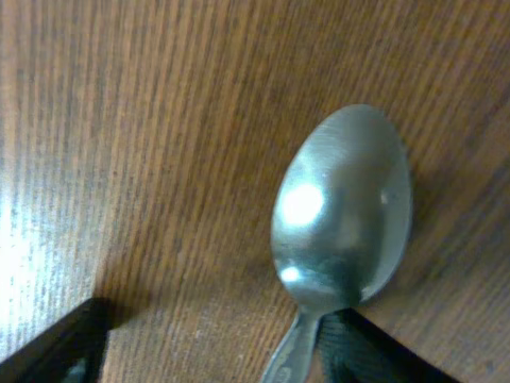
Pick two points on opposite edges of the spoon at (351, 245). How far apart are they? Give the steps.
Actual span ≈ 3.1 cm
Endpoints: (271, 241), (403, 249)
Span in the image = sqrt((403 - 271)^2 + (249 - 241)^2) = 132 px
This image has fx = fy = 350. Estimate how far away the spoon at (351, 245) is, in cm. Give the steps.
Distance from the camera = focal length * actual span / span in the image = 350 * 3.1 / 132 = 8.2 cm
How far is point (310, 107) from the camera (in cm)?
7.4
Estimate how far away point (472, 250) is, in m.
0.091
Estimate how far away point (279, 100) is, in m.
0.074
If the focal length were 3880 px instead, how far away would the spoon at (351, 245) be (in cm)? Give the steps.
Distance from the camera = focal length * actual span / span in the image = 3880 * 3.1 / 132 = 91.1 cm
